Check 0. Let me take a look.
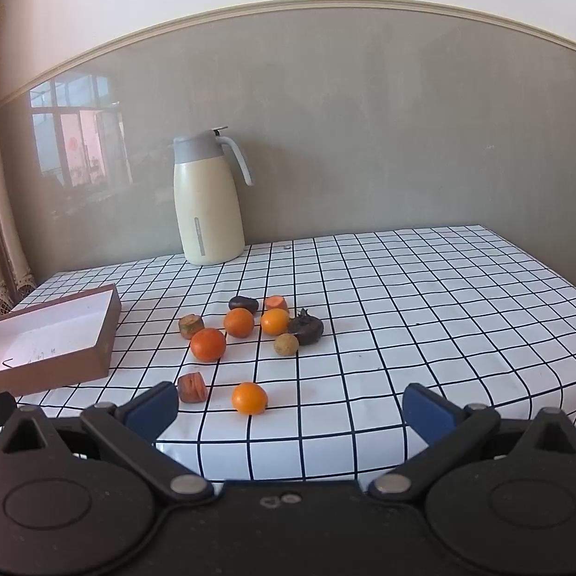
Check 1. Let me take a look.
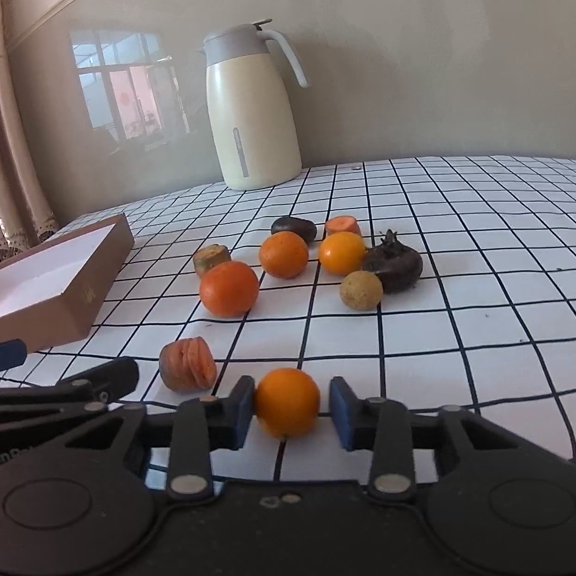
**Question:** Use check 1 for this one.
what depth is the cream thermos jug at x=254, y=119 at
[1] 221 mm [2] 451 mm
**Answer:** 2

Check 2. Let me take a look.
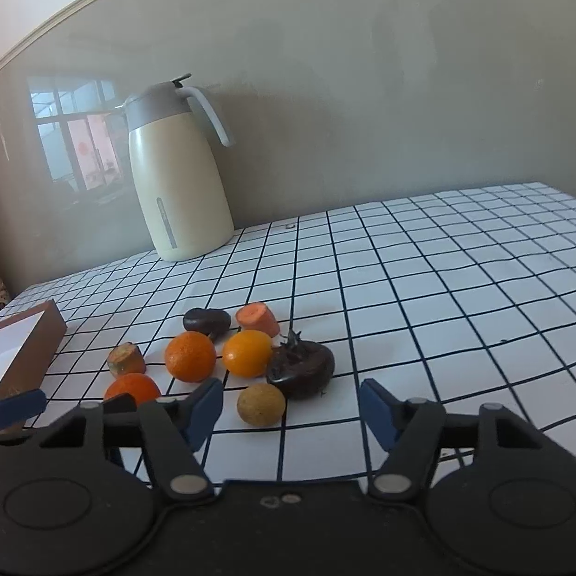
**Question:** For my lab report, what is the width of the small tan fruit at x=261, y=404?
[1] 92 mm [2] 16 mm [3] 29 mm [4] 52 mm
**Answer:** 3

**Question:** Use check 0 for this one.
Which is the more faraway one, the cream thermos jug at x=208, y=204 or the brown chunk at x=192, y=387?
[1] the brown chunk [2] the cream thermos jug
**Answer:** 2

